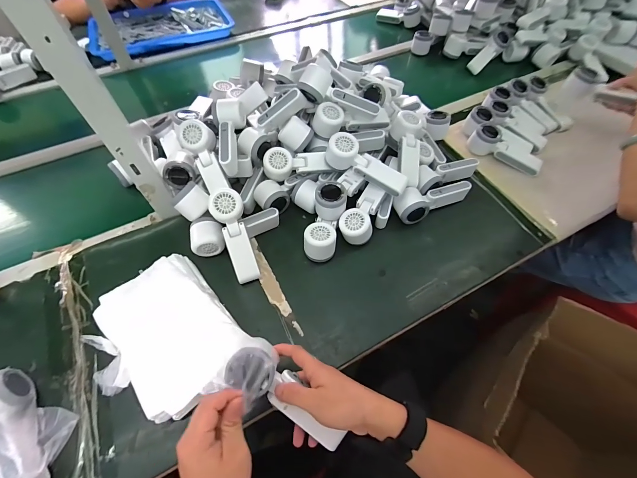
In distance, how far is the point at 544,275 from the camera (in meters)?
0.796

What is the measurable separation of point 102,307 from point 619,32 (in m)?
1.493

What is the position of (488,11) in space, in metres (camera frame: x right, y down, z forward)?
(0.510, -0.683, 0.887)

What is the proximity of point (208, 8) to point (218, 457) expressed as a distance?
1.427 metres

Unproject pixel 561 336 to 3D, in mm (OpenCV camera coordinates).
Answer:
(764, 307, 932)

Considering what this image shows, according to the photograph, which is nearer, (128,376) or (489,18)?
(128,376)

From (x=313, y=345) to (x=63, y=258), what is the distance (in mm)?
498

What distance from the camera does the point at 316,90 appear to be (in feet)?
1.877

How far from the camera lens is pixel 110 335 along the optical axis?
0.440m

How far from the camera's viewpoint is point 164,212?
0.585 meters

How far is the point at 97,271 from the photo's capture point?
0.535 metres

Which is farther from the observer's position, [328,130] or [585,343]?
[585,343]

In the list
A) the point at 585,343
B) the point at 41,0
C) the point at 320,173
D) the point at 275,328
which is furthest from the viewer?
the point at 585,343

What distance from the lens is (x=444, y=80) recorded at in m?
1.011

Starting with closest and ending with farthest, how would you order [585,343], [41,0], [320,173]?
[41,0] → [320,173] → [585,343]

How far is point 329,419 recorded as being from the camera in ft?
1.068

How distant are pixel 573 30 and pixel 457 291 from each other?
95.1 cm

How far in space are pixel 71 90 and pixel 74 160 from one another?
5.752 feet

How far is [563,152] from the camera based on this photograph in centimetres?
71.4

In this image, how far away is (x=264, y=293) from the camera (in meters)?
0.523

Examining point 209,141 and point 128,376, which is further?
point 209,141

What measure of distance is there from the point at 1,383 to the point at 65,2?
4.421 ft

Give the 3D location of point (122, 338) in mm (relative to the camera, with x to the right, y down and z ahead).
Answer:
(-291, 148, 439)
